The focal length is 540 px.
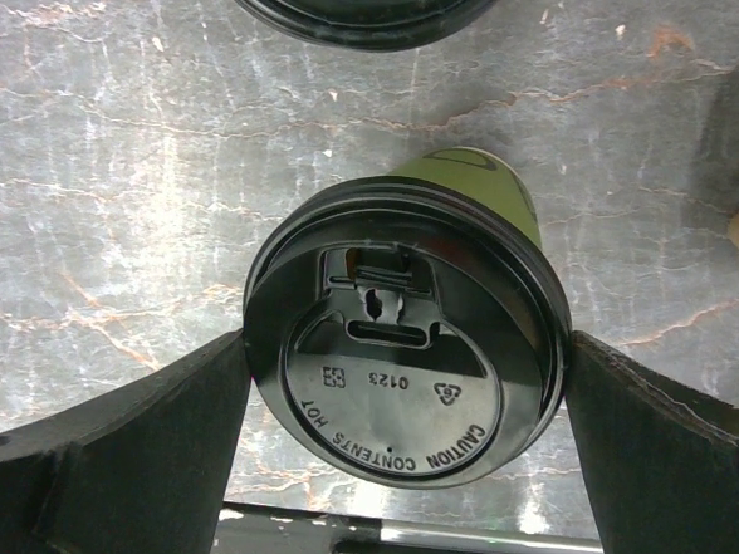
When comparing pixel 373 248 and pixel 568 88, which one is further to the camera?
pixel 568 88

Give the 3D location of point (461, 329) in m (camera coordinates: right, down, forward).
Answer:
(0.021, 0.012, 0.124)

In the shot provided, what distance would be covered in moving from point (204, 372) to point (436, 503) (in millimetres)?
222

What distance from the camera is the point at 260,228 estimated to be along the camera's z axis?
25.0 centimetres

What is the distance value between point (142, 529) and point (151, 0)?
205 millimetres

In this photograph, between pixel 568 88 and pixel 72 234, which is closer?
pixel 568 88

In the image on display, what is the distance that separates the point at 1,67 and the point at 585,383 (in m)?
0.25

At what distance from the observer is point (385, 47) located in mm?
127

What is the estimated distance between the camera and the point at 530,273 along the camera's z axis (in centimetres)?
12.3

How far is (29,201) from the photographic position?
0.813 feet

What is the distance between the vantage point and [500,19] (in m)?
0.22

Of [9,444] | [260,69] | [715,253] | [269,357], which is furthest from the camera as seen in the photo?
[715,253]

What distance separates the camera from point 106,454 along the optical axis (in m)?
0.08

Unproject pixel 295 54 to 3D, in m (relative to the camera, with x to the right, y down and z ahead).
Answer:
(-0.030, -0.092, 0.227)

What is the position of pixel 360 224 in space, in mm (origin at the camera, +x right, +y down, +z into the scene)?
(-2, -12, 126)

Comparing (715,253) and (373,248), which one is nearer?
(373,248)

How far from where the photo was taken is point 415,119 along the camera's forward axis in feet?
0.77

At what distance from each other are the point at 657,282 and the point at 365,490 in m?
0.19

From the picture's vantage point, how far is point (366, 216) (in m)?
0.13

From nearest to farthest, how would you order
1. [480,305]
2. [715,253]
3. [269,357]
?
[480,305] → [269,357] → [715,253]

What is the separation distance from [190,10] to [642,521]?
23.2 cm

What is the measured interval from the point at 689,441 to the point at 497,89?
185mm

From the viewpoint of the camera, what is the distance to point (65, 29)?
0.739 ft
